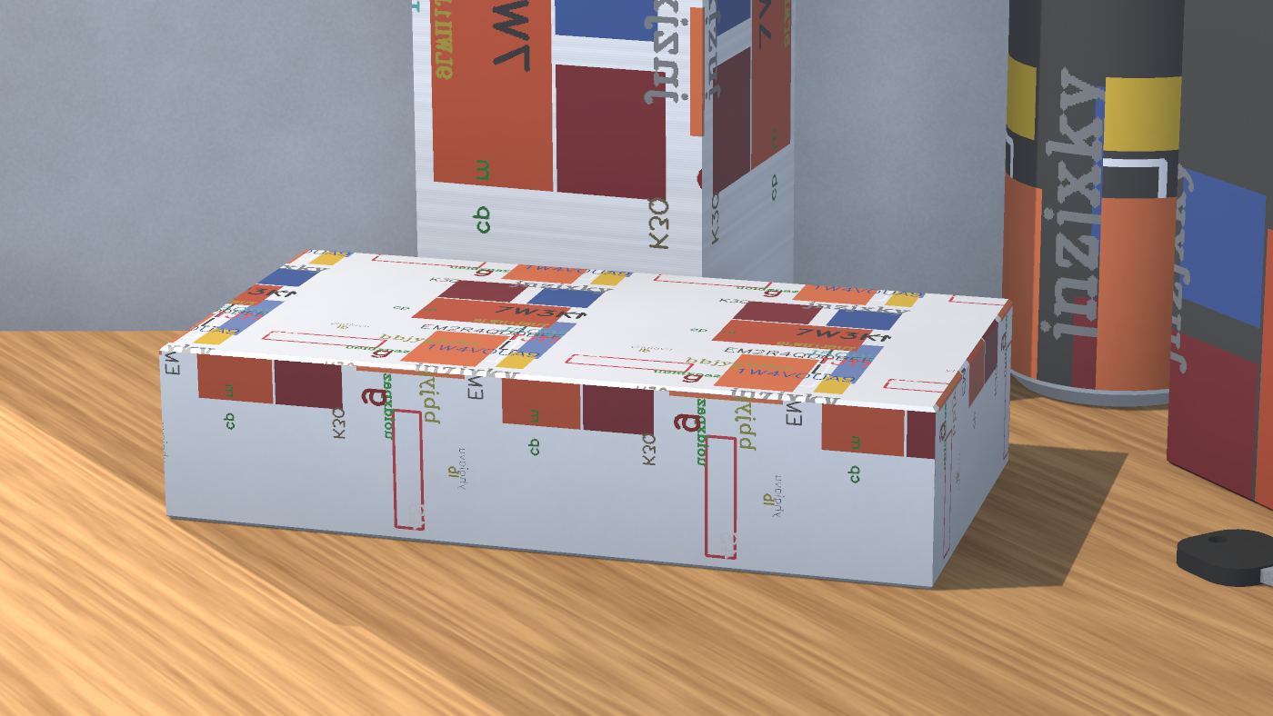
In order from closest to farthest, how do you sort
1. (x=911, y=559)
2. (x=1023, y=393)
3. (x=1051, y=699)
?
(x=1051, y=699) → (x=911, y=559) → (x=1023, y=393)

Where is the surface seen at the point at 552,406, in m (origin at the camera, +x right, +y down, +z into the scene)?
(-0.017, 0.010, 0.704)

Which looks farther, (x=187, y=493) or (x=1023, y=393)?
(x=1023, y=393)

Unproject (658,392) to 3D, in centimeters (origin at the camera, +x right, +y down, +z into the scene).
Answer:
(0.4, 0.7, 69.6)

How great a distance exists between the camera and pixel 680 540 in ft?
2.310

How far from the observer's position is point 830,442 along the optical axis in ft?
2.261

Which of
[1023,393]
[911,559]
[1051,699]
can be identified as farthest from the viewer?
[1023,393]

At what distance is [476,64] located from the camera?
30.78 inches

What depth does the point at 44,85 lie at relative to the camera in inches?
33.64

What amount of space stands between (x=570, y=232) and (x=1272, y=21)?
16.5 centimetres

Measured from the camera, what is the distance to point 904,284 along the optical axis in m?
0.866

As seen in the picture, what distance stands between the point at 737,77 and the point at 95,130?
169mm

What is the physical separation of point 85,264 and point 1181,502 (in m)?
0.284

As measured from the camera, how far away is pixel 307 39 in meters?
0.850

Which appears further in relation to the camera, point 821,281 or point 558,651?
point 821,281

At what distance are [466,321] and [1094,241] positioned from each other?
0.149 meters

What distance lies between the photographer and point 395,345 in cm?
72.5

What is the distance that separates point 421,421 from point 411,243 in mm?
158

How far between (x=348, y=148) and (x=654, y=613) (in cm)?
21.6

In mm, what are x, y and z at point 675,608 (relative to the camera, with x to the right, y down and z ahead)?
(7, 48, 683)

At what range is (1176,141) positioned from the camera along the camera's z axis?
0.787 meters

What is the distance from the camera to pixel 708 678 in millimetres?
648
